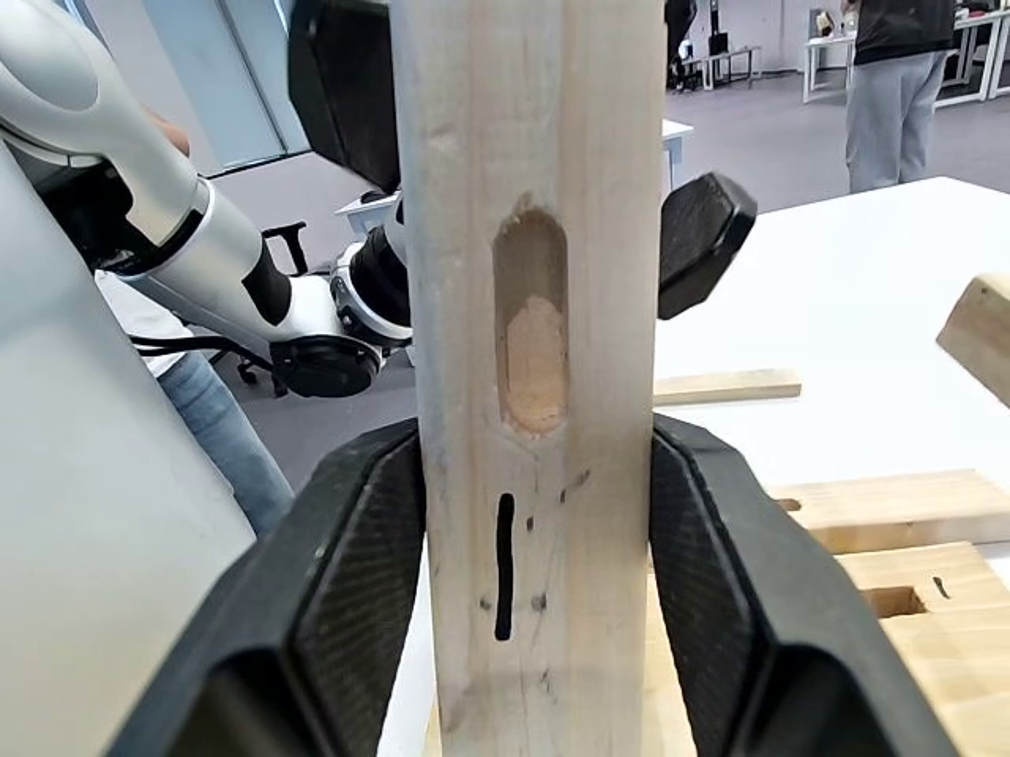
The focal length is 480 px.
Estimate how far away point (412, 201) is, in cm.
7.3
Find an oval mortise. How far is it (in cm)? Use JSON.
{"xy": [534, 324], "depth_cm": 7.2}
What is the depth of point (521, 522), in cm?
8.1
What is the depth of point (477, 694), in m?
0.089
